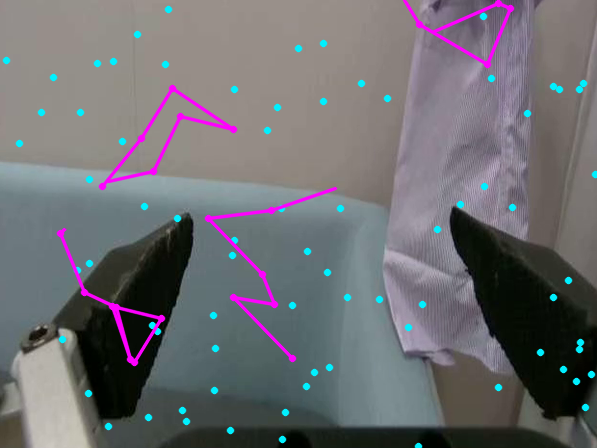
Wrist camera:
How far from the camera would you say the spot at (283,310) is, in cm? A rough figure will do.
40 centimetres

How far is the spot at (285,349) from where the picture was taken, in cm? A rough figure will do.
40 centimetres

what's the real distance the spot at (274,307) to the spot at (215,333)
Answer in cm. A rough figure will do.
8 centimetres

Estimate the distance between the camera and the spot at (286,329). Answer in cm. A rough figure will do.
39 centimetres

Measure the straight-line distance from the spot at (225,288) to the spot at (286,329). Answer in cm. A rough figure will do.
8 centimetres

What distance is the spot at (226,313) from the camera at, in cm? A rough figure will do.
39 centimetres

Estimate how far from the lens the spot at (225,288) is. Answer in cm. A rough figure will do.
39 centimetres

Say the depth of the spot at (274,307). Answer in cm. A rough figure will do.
39 centimetres

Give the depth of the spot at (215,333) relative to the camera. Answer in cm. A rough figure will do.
40 centimetres

